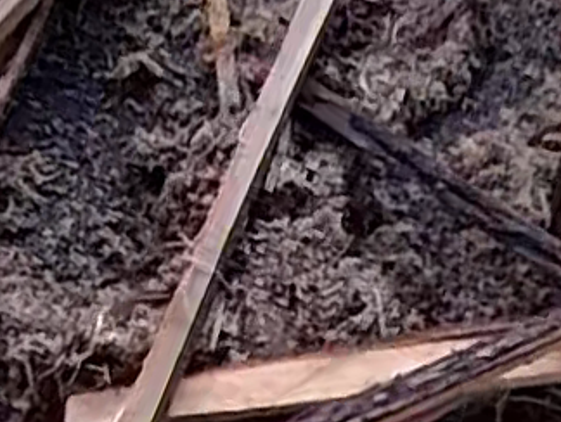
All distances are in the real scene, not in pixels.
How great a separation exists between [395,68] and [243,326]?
18.9cm

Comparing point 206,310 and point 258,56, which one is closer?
point 206,310

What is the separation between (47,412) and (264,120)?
0.653ft

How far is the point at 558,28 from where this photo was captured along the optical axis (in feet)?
2.058

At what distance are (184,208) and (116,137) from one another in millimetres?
76

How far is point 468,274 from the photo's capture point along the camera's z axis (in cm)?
55.7

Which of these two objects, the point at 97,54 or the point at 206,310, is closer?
the point at 206,310

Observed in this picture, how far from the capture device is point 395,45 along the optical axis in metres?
0.599

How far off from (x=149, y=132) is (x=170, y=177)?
0.045 metres

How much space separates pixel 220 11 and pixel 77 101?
0.106 meters

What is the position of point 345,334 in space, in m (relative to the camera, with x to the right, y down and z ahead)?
(0.034, 0.064, 0.512)

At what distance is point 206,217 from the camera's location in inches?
20.53

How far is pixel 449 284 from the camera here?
21.69 inches

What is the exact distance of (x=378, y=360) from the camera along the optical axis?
49.5 cm

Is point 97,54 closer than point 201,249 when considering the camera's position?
No

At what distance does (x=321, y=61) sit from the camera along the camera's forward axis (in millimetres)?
583

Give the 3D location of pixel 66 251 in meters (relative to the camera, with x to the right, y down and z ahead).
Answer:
(-0.122, 0.023, 0.555)

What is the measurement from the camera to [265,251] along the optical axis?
0.531m

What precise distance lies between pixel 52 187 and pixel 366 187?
0.182 m

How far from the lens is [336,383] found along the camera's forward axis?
0.490m

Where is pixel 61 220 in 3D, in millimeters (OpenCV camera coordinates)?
(-127, 6, 563)
